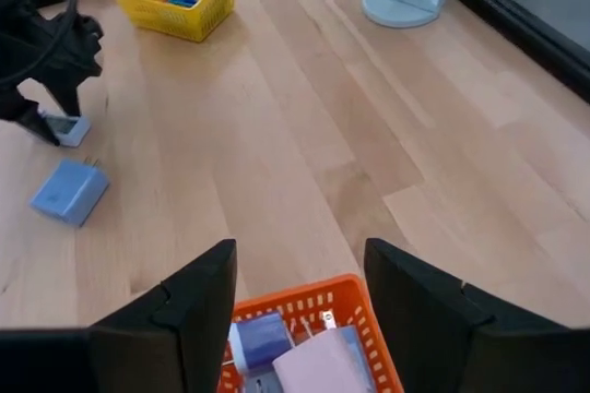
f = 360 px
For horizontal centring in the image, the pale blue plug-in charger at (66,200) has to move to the right.
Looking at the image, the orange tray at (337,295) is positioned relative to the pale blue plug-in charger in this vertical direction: down.
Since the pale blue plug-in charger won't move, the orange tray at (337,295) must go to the left in the image to meet it.
